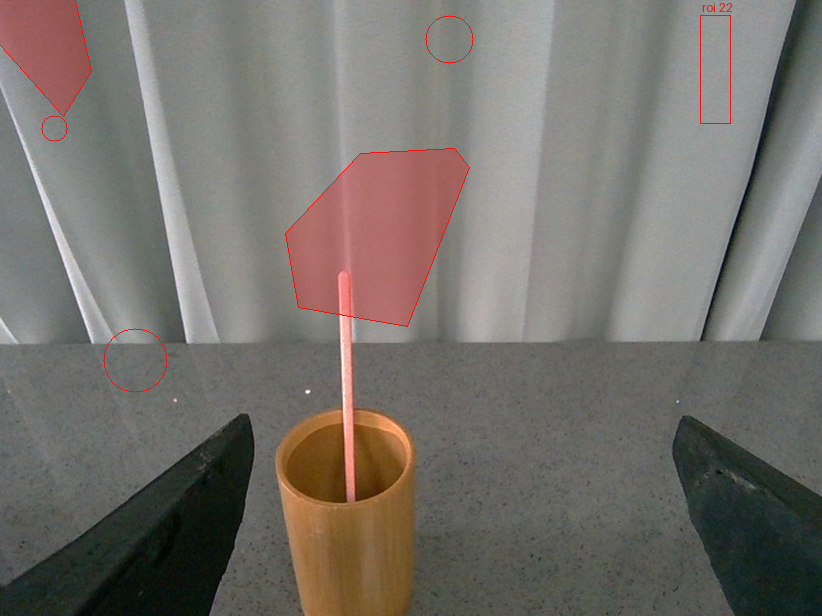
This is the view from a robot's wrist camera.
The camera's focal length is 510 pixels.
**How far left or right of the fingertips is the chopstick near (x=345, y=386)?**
0.051m to the left

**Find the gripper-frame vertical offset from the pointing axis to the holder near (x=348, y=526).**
0.165m down

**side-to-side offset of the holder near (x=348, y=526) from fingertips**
0.042m to the left

